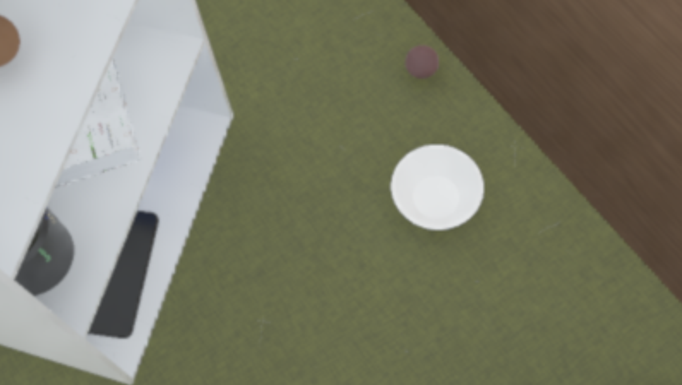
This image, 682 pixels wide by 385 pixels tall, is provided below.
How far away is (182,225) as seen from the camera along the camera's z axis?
1.075 meters

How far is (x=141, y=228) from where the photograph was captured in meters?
1.067

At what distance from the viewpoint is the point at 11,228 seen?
698 mm

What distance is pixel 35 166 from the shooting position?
2.348ft

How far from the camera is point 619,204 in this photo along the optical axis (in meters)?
1.798

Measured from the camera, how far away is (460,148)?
1.101m

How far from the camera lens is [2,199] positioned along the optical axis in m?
0.707

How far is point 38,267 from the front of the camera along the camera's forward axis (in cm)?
81.3
